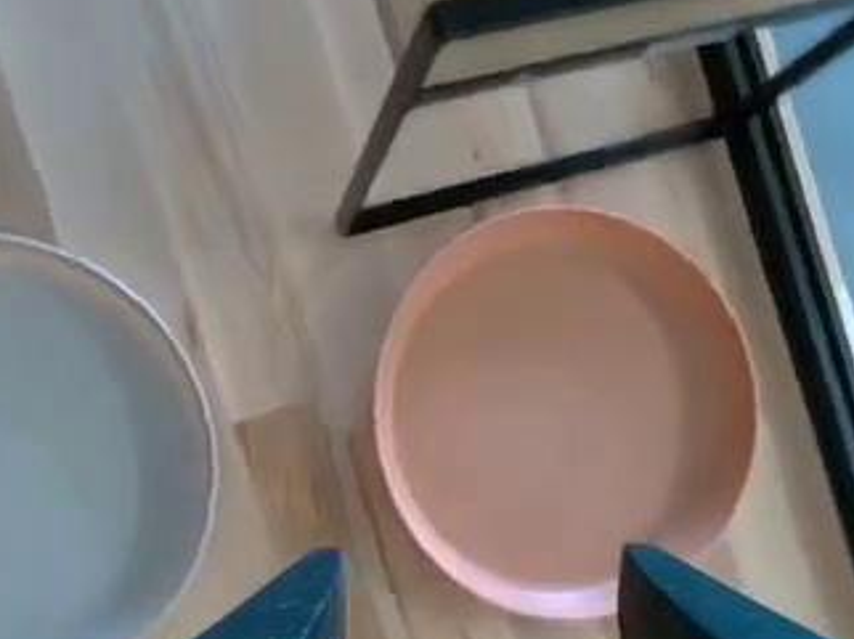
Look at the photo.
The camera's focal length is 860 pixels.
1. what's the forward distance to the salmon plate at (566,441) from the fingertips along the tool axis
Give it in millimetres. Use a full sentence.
The axial distance from the jaws to the salmon plate at (566,441) is 287 millimetres.
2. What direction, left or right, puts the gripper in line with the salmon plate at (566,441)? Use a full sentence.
For alignment with the salmon plate at (566,441), the direction of travel is right.
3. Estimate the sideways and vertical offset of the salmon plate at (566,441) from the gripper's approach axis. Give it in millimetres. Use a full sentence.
To center the salmon plate at (566,441) on the tool axis, the gripper moves 64 millimetres right and 91 millimetres down.
